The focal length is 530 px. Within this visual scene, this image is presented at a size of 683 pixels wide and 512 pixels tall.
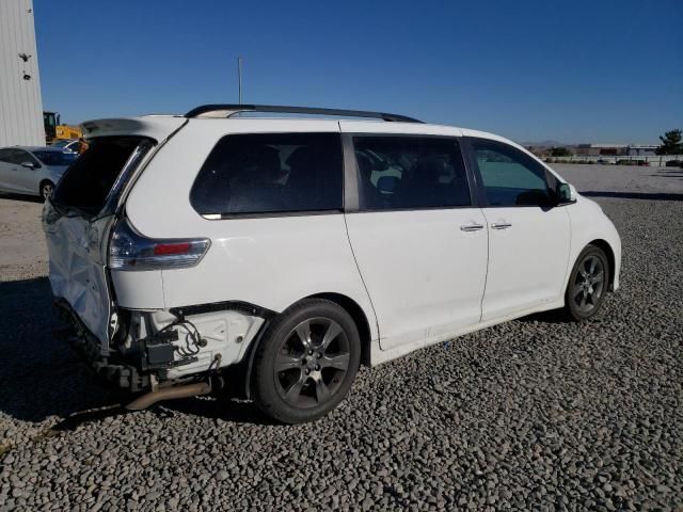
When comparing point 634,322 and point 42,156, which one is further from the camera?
point 42,156

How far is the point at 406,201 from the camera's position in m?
3.66

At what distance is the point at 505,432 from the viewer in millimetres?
3158

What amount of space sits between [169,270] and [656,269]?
23.2 feet

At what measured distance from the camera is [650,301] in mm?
5777

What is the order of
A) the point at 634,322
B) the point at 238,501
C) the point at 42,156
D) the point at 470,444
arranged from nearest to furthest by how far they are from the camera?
the point at 238,501, the point at 470,444, the point at 634,322, the point at 42,156

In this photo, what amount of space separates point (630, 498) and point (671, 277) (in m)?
5.23

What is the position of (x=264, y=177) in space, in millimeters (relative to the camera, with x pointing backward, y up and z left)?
(-3057, 452, 446)

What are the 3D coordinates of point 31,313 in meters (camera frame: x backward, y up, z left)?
(-5.16, -0.56, 3.02)

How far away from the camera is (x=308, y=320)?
3.11 m

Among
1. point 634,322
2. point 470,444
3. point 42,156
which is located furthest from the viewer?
point 42,156

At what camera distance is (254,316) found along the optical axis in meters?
2.89

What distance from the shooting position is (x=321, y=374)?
3.33 meters

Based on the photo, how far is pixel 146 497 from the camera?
2.56 meters

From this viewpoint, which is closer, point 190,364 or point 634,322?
point 190,364

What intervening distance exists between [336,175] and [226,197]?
767 mm

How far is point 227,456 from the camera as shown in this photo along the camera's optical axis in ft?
9.57

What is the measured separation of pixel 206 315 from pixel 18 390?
186cm

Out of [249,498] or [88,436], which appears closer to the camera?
[249,498]

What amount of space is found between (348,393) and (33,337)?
285 cm

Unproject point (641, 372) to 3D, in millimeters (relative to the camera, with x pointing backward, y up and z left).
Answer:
(-3992, -879, -2261)

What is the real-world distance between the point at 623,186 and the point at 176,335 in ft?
89.8

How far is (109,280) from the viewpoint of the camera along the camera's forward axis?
2.65 metres
